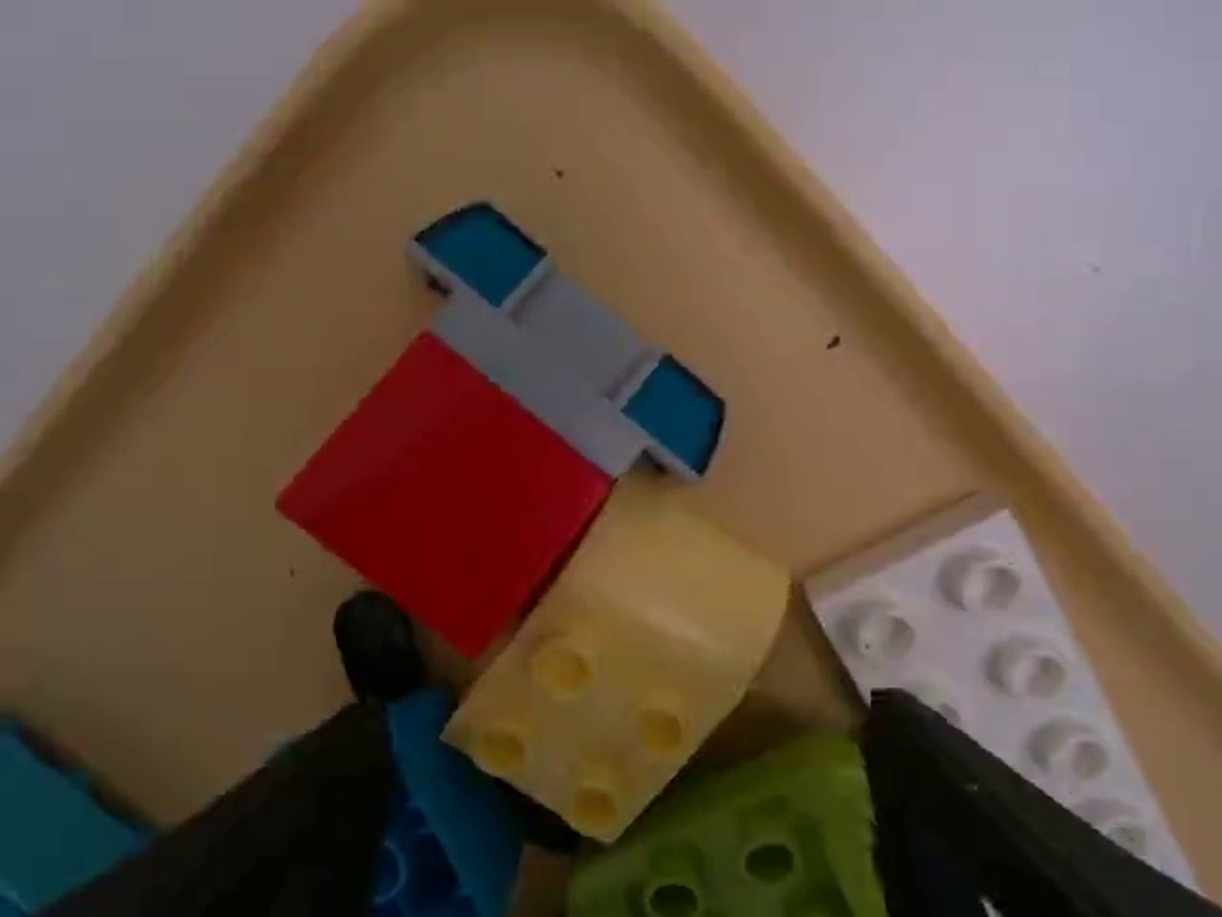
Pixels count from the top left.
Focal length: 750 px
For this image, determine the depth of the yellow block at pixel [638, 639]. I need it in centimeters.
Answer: 10.5 cm
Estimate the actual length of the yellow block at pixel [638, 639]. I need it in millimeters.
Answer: 49 mm
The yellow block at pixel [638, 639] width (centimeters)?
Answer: 3.2 cm
